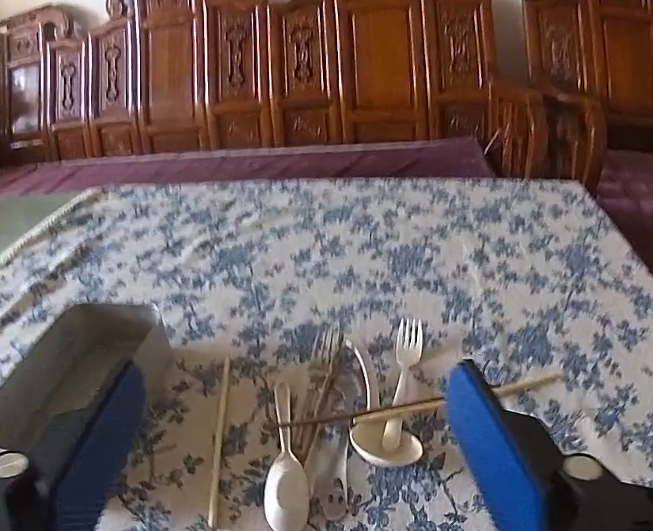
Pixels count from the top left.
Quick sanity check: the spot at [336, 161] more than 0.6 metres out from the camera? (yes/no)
yes
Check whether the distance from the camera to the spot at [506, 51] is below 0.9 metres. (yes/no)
no
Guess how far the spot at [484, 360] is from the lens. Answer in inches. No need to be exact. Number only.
17
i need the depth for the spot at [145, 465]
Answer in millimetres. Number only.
355
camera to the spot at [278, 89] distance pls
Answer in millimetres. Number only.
1467
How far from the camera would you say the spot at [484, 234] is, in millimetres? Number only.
664
